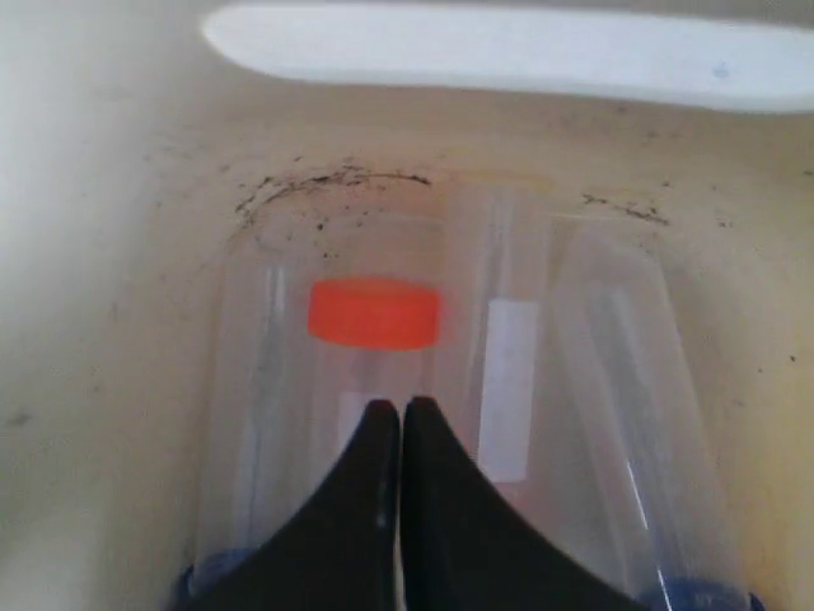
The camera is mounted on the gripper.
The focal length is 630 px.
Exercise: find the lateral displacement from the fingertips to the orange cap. To line the gripper up with the orange cap, it needs to move 6 millimeters left.
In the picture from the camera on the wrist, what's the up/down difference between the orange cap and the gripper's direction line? The vertical component of the orange cap's offset from the gripper axis, in the wrist image, is 9 millimeters up.
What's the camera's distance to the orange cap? From where the picture was taken, the orange cap is about 156 millimeters away.
